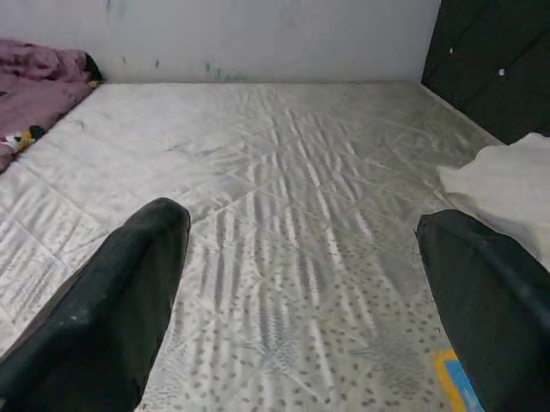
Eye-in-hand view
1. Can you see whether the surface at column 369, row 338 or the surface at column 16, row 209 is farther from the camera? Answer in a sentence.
Of the surface at column 369, row 338 and the surface at column 16, row 209, the more distant from the viewpoint is the surface at column 16, row 209.
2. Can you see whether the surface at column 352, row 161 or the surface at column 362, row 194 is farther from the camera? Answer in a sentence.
Of the surface at column 352, row 161 and the surface at column 362, row 194, the more distant from the viewpoint is the surface at column 352, row 161.
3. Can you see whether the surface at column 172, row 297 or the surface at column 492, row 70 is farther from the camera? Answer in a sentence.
Of the surface at column 172, row 297 and the surface at column 492, row 70, the more distant from the viewpoint is the surface at column 492, row 70.
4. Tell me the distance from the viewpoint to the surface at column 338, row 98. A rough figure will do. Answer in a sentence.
Looking through the camera, the surface at column 338, row 98 is about 125 centimeters away.
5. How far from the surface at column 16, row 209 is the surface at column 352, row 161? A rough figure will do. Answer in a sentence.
The segment joining the surface at column 352, row 161 and the surface at column 16, row 209 has a length of 76 centimeters.
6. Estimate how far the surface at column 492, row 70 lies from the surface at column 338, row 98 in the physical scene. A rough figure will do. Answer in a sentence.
The distance separating the surface at column 338, row 98 and the surface at column 492, row 70 is roughly 47 centimeters.
